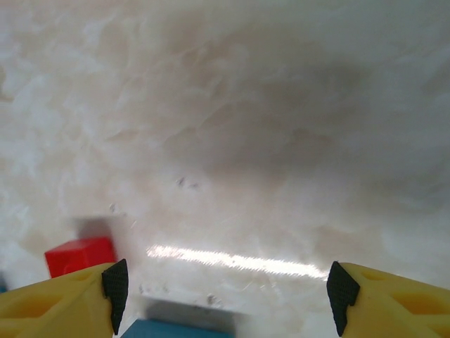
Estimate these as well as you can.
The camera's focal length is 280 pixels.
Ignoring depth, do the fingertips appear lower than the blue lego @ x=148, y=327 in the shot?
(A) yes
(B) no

B

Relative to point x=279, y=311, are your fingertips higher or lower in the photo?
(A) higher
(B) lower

A

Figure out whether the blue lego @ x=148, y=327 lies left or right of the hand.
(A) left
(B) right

A

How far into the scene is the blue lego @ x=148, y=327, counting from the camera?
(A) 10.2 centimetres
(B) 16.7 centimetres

B

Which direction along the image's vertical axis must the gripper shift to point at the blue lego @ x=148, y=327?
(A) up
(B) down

B

